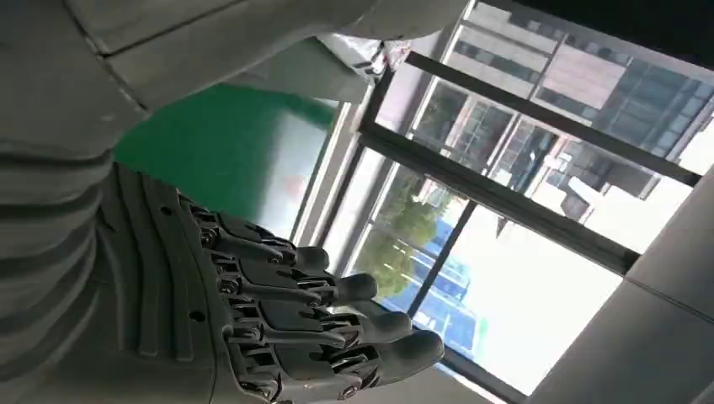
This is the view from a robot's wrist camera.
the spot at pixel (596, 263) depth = 2.34 metres.
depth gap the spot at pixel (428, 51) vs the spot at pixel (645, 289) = 0.49 metres.
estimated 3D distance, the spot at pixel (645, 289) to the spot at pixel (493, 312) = 0.92 metres.
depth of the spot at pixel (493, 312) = 2.63 metres.
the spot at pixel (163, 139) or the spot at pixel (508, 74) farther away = The spot at pixel (508, 74).
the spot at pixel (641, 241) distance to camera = 2.25 metres.
